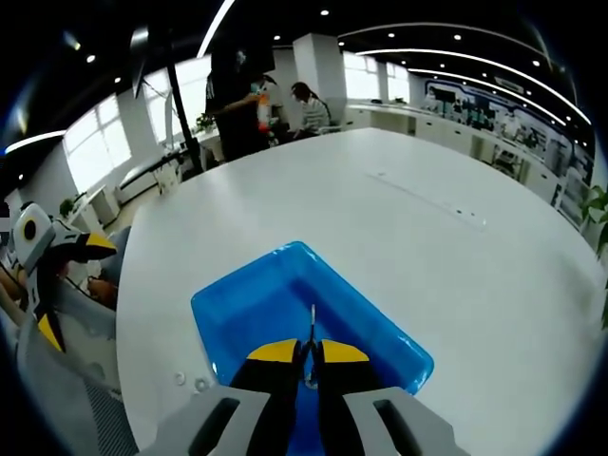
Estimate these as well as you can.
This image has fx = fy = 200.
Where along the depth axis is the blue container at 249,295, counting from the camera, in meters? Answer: Approx. 0.192 m.
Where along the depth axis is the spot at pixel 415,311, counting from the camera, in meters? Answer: Approx. 0.179 m.
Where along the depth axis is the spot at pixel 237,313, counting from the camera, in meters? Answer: Approx. 0.191 m.
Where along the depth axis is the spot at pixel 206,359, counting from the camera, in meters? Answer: Approx. 0.159 m.
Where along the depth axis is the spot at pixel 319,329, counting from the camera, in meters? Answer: Approx. 0.178 m.
